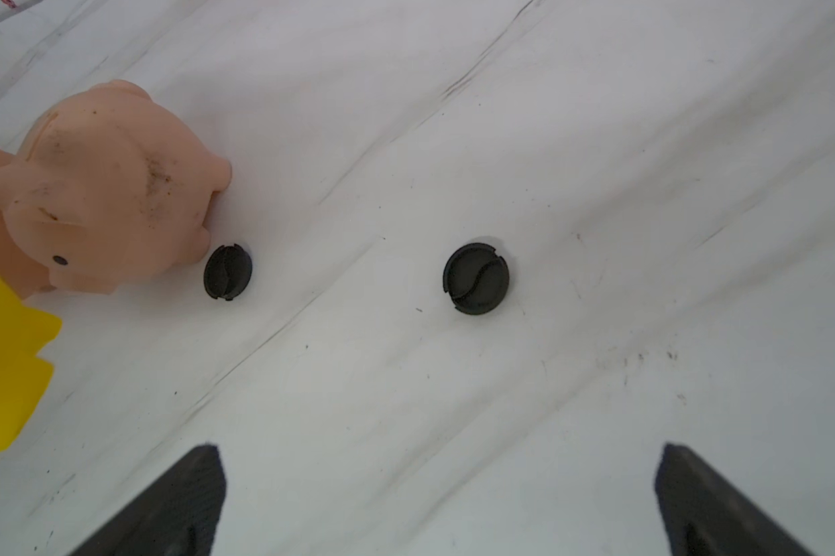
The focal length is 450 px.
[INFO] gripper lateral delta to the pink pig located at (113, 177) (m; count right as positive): -0.181
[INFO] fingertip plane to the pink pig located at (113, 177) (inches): 6.7
